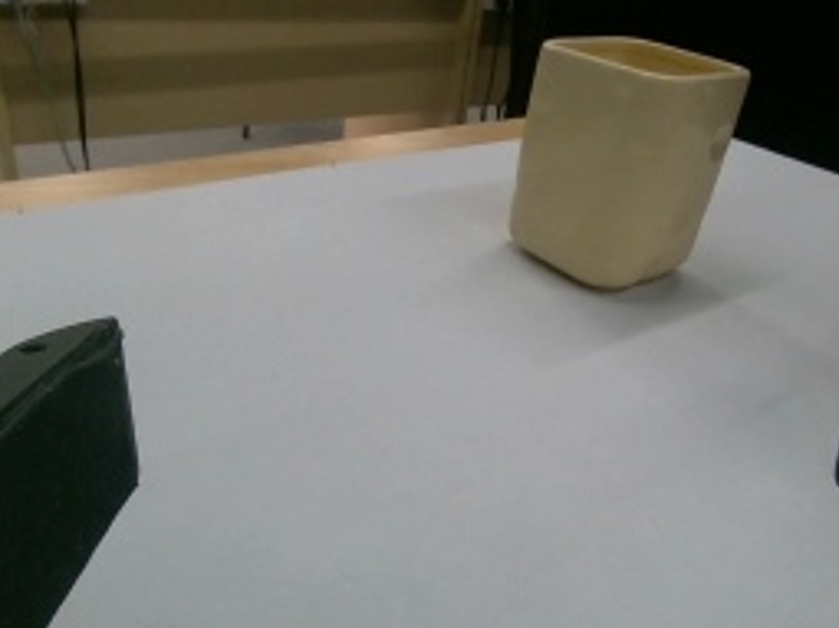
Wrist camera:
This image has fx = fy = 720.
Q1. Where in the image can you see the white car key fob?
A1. No white car key fob visible

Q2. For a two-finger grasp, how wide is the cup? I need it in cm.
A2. 9.9

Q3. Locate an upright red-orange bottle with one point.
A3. Upright red-orange bottle not found

